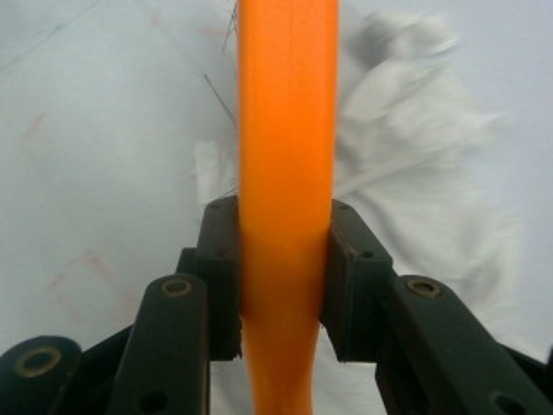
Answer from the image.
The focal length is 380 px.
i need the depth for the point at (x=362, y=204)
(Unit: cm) About 16.9 centimeters.
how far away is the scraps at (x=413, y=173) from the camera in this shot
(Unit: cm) About 17.1 centimeters.
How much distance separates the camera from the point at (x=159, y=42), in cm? About 18.9 centimeters.
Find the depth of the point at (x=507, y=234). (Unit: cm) About 16.6 centimeters.
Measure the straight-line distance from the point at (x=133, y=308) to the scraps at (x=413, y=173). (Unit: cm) About 13.7 centimeters.
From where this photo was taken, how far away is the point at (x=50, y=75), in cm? About 18.6 centimeters.
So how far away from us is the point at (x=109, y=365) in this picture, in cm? About 6.3 centimeters.
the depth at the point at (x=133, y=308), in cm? About 16.0 centimeters.
